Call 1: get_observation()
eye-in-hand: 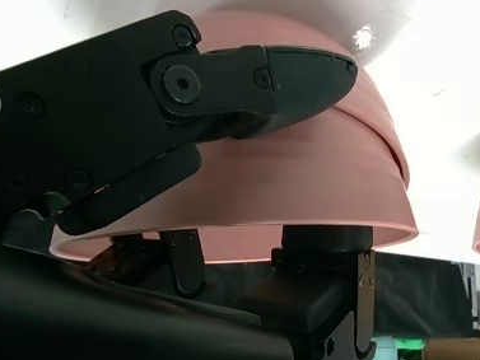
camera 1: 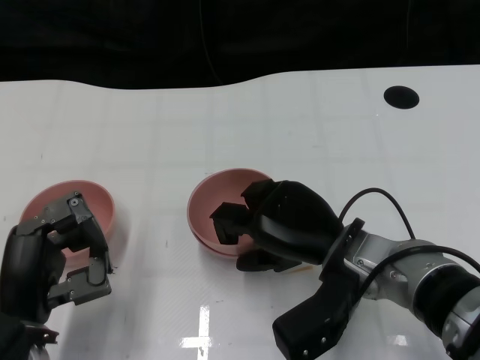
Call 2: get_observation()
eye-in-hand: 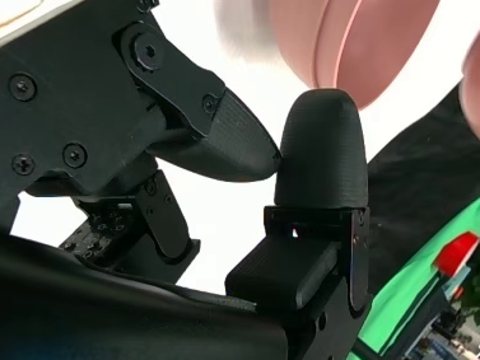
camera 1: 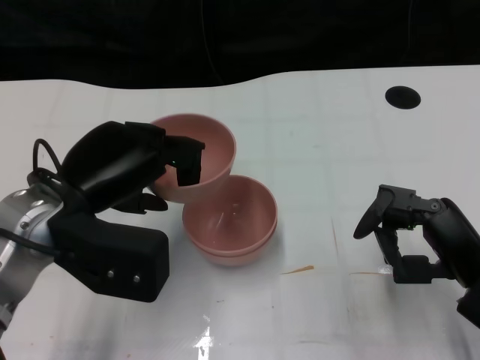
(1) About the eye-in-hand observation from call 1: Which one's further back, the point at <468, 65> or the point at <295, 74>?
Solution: The point at <468, 65>.
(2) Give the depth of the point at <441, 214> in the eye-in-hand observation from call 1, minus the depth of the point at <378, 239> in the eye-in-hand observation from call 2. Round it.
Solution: -0.33 meters.
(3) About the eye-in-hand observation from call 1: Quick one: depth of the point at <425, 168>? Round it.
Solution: 0.33 meters.
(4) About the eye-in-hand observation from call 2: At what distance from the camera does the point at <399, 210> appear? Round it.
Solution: 0.79 meters.
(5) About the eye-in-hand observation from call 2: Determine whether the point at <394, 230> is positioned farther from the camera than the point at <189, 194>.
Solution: Yes.
